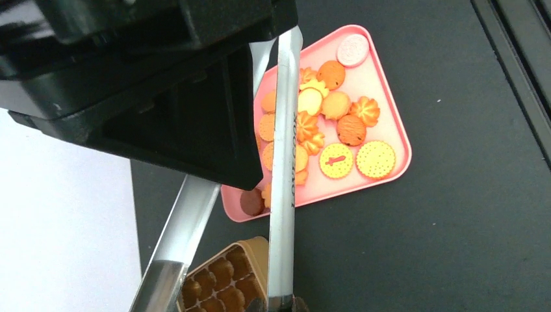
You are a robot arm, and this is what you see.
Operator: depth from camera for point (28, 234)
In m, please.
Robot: I'd estimate 0.507 meters.
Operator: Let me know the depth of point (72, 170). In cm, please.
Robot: Looks like 59.7 centimeters.
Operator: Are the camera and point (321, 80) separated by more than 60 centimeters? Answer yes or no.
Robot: No
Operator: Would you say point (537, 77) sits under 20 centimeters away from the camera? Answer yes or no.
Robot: No
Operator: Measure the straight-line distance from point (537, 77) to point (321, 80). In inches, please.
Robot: Looks like 9.2 inches.
